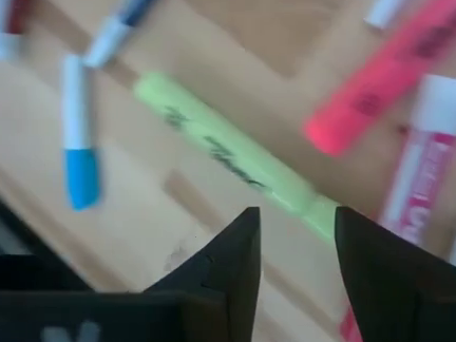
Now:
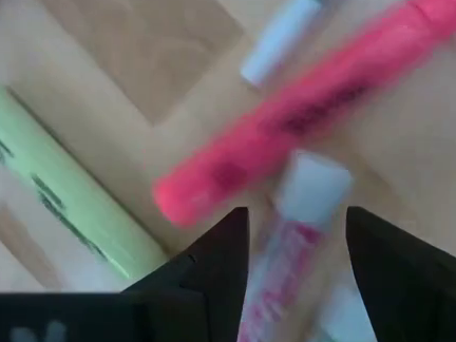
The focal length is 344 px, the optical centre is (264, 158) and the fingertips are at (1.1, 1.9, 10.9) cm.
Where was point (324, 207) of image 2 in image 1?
out of view
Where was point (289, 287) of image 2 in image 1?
[432, 190]
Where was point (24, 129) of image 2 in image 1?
[193, 102]
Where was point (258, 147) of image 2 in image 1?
[396, 74]
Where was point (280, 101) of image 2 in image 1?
[410, 32]
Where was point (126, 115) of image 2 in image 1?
[265, 77]
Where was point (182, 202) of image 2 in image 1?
[331, 135]
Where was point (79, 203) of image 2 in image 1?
[243, 151]
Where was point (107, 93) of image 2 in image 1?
[247, 63]
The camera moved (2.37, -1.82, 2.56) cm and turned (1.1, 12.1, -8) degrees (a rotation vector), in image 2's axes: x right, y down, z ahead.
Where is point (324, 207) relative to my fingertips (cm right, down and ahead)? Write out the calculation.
In image 1: out of view, so can't triangulate
Estimated depth ≈ 9.9 cm
Right of the camera = (x - centre x) * depth / focal length = (324 - 264) * 9.9 / 344 = 1.7 cm
Down from the camera = (y - centre y) * depth / focal length = (207 - 158) * 9.9 / 344 = 1.4 cm
From the fingertips = (right, down, depth) - fingertips = (1.7, 1.4, 9.9) - (1.1, 1.9, 10.9) = (0.6, -0.5, -1.0) cm
Would the fingertips close on that exact spot? yes
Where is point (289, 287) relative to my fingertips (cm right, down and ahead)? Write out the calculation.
In image 1: (432, 190)
Lens distortion: small
With the camera's turn undone = (432, 190) rotated by (-1.1, -12.1, 8) degrees = (344, 211)
Disparity in y = 211 - 287 = -76 px
Pixels from centre = 211 - 158 = 53 px
Depth = (focal length * move down - pixels from centre * move ahead) / disparity = (344 * (-1.82) - 53 * 2.56) / (-76) = (-626.08 - 135.68) / (-76) = -761.76 / (-76) = 10.0 cm
Right of the camera = (x - centre x) * depth / focal length = (289 - 264) * 10.0 / 344 = 0.7 cm
Down from the camera = (y - centre y) * depth / focal length = (287 - 158) * 10.0 / 344 = 3.8 cm
From the fingertips = (right, down, depth) - fingertips = (0.7, 3.8, 10.0) - (1.1, 1.9, 10.9) = (-0.4, 1.9, -0.9) cm
Would the fingertips close on that exact spot? maybe
